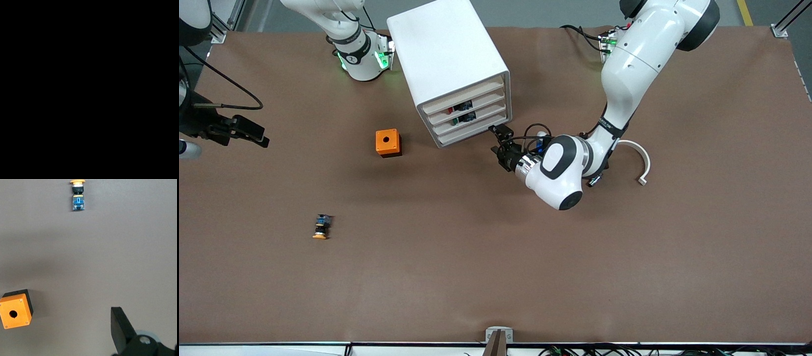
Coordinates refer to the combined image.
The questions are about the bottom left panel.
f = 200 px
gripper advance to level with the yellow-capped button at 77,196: 36.8 centimetres
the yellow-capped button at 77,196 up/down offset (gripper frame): up by 12.1 centimetres
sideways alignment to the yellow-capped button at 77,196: right by 4.6 centimetres
